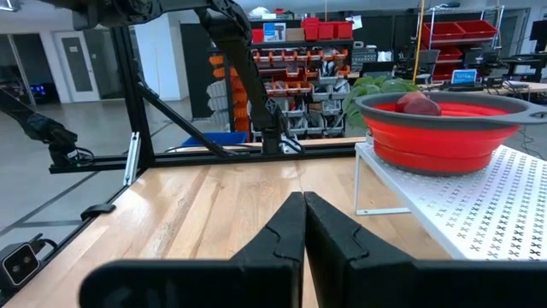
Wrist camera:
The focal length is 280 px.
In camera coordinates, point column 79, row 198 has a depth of 249 centimeters.
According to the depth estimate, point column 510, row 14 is 477 centimeters from the camera.
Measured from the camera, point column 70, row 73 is 515 centimeters away.
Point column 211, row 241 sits 46 centimeters from the camera.
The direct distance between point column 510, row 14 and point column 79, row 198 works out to 692 centimeters.
